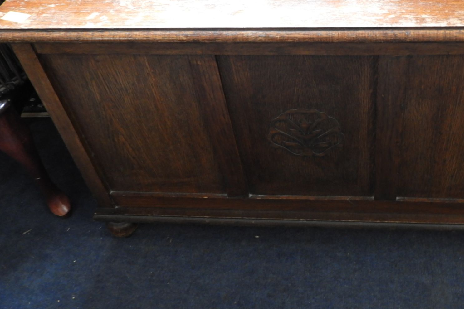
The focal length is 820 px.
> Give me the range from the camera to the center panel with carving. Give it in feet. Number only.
4.5
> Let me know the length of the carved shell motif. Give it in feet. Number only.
0.4
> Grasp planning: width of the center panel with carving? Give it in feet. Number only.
0.9
